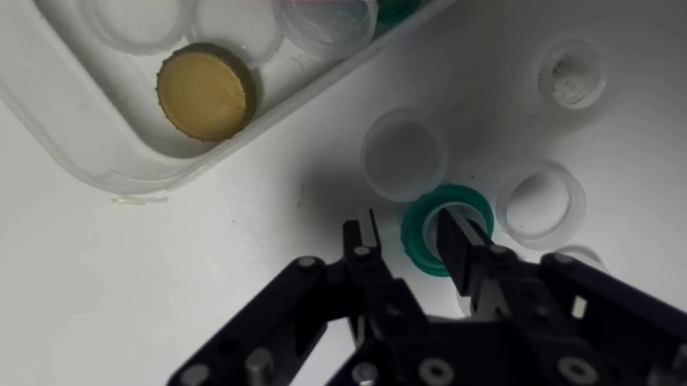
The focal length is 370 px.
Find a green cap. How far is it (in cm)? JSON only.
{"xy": [421, 225], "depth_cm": 17.4}
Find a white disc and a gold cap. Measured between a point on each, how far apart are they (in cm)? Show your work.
White disc: at (404, 156), depth ≈ 17.6 cm
Gold cap: at (201, 91), depth ≈ 14.6 cm
Difference across the image ≈ 8.9 cm
Depth difference = 17.6 - 14.6 = 3.0 cm
Total distance = sqrt(difference across the image^2 + depth difference^2) = sqrt(8.9^2 + 3.0^2) = 9.4 cm
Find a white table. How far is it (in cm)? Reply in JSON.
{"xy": [160, 299], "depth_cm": 18.3}
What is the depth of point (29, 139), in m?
0.16
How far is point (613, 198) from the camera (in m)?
0.19
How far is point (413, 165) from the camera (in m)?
0.18
